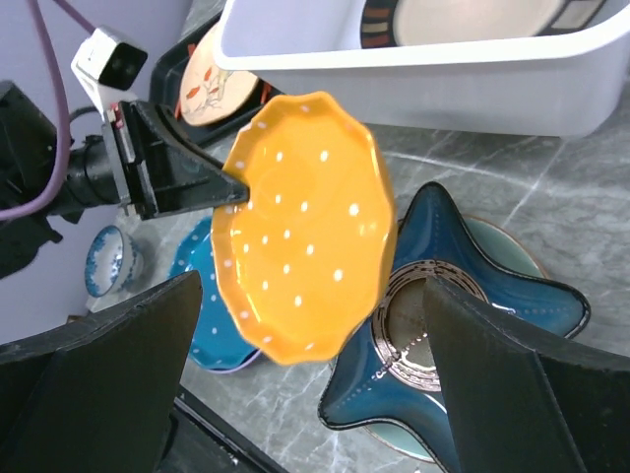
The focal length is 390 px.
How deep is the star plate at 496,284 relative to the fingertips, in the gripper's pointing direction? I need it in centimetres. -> roughly 7.1 cm
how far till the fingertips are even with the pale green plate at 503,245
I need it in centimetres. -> roughly 10.1 cm
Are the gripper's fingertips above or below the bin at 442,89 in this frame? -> below
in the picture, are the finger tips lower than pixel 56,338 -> nope
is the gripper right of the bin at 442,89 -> nope
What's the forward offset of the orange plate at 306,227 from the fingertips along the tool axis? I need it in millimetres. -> roughly 106 mm
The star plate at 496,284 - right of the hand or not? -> yep
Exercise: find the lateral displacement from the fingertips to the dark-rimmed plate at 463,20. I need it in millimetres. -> 136 mm to the right
